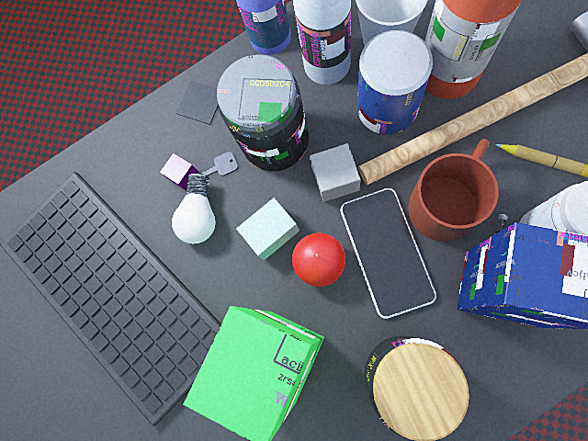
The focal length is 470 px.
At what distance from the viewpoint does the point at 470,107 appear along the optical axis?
0.571m

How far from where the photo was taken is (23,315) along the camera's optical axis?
57.8 centimetres

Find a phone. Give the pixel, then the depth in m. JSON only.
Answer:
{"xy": [388, 254], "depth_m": 0.536}

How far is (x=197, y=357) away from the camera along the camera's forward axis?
52.7 cm

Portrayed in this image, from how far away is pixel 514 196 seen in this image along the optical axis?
1.780ft

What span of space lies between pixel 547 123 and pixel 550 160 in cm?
5.3

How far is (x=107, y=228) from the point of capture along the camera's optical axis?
57.2cm

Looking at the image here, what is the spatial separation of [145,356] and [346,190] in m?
0.301

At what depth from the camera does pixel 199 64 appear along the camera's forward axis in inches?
24.65

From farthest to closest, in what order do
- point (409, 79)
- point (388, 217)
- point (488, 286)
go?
point (388, 217), point (409, 79), point (488, 286)

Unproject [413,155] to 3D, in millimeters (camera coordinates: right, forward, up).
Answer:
(139, 543, 75)

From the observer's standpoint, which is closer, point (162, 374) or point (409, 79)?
point (409, 79)

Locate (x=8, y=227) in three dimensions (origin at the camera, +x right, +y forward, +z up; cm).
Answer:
(-37.0, 60.6, -0.9)

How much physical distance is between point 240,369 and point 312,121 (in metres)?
0.349

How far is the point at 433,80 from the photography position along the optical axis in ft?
1.812

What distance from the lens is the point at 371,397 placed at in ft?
1.354

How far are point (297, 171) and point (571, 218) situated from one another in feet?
0.979

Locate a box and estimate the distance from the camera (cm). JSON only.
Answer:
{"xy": [528, 277], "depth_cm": 36.6}

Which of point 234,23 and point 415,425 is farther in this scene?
point 234,23

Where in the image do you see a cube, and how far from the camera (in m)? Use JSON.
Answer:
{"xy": [335, 172], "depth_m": 0.525}

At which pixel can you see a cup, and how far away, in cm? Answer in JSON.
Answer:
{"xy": [388, 15], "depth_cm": 59.7}
